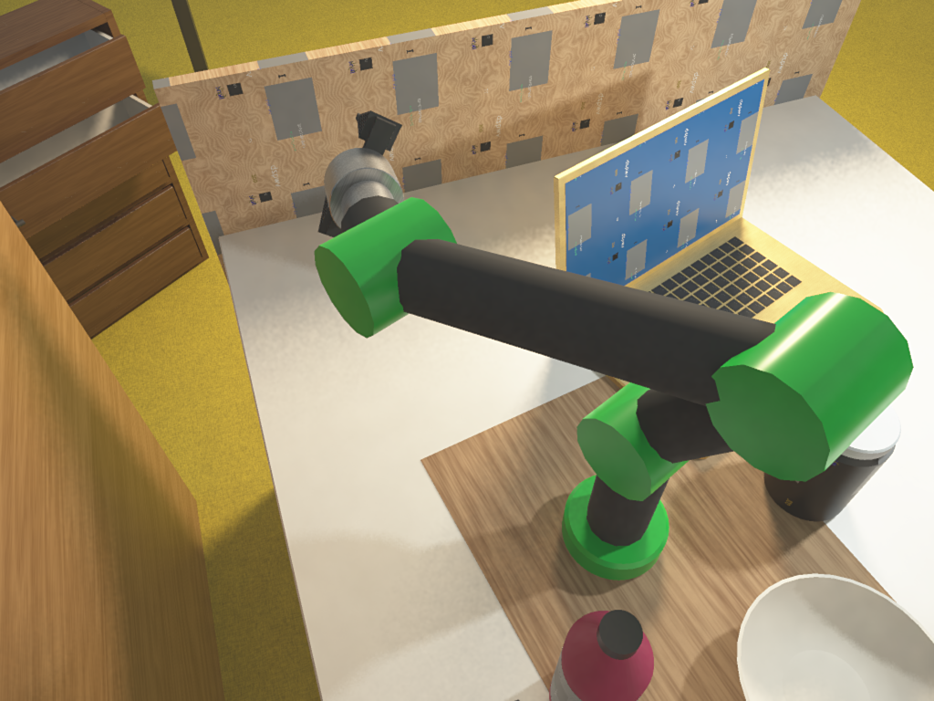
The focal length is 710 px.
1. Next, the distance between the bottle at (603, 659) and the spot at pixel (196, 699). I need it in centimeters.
Approximately 85.8 centimetres.
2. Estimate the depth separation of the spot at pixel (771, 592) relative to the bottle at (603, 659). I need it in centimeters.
Approximately 14.4 centimetres.
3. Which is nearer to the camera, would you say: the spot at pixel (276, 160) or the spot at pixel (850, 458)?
The spot at pixel (850, 458).
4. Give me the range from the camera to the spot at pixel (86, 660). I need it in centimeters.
Approximately 75.2 centimetres.
